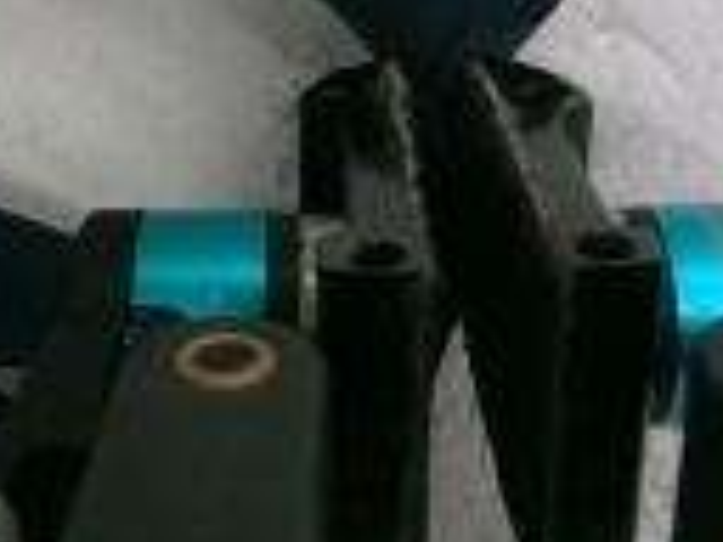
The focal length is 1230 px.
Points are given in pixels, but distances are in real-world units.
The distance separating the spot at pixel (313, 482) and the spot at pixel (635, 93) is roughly 6.9 cm.
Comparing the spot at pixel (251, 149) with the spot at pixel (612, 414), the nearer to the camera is the spot at pixel (612, 414).
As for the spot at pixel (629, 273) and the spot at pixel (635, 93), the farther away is the spot at pixel (635, 93).
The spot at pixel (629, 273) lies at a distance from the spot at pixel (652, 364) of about 0.8 cm.
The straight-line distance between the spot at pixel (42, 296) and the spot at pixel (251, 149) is 3.3 cm.
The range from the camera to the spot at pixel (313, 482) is 6.2 cm.
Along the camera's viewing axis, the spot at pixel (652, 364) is 8.1 cm out.
